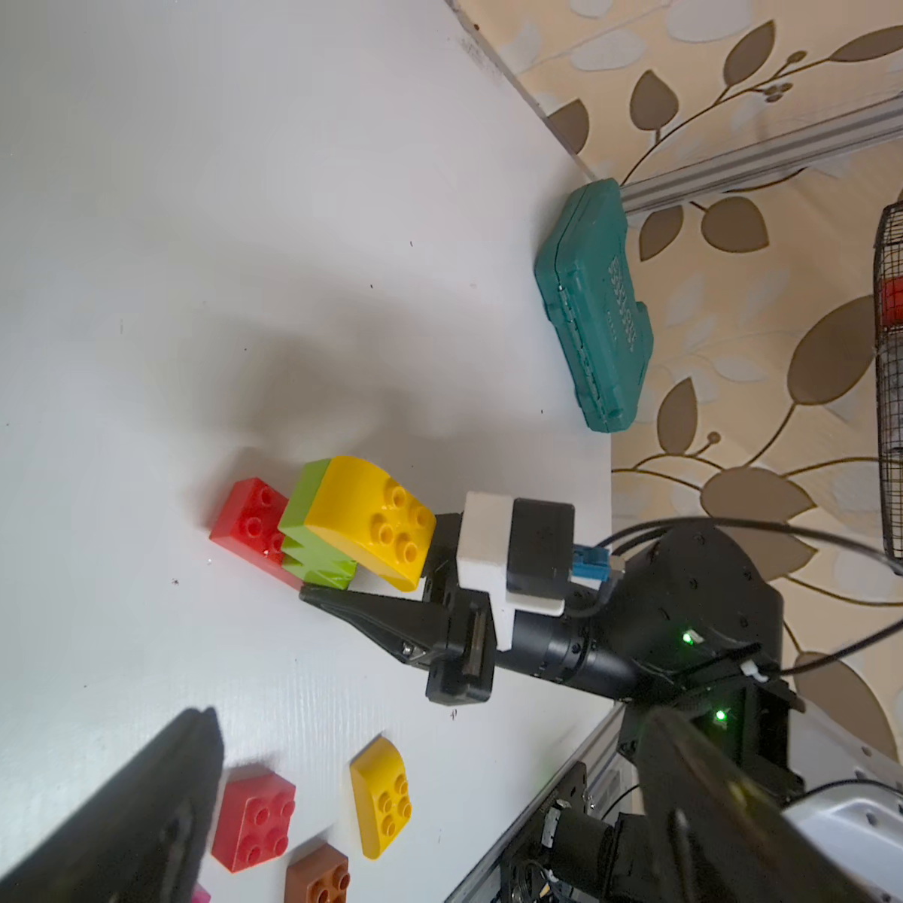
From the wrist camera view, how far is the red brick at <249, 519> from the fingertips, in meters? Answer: ~0.185m
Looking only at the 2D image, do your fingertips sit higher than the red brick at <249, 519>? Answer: no
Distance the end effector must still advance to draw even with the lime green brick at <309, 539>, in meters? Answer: ~0.132m
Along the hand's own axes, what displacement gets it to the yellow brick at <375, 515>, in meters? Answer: 0.025m to the left, then 0.040m down, then 0.129m forward
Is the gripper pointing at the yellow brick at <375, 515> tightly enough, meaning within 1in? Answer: no
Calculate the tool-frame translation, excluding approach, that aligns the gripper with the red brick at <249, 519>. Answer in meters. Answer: 0.091m to the left, then 0.056m down
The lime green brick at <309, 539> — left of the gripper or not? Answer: yes
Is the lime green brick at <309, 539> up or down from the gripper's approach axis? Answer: down
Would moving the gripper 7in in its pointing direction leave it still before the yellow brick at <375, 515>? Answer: no
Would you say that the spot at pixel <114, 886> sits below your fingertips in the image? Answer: yes
